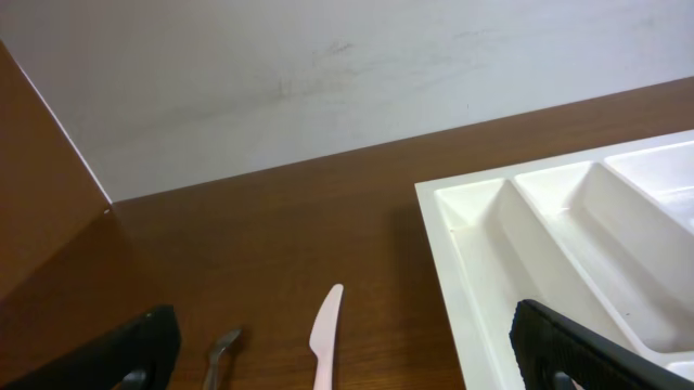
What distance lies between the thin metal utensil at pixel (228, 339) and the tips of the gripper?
10.1 in.
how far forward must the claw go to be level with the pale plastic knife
5.3 in.
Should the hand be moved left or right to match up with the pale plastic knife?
Left.
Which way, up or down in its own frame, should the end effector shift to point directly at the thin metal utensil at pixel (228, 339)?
Down.
